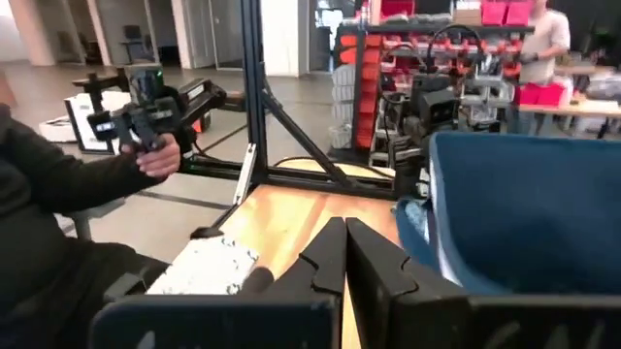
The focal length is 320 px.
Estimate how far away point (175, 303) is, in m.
0.035
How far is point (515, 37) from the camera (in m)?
1.825
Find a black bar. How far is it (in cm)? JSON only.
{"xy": [337, 174], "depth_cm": 75.8}
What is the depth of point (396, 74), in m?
2.350
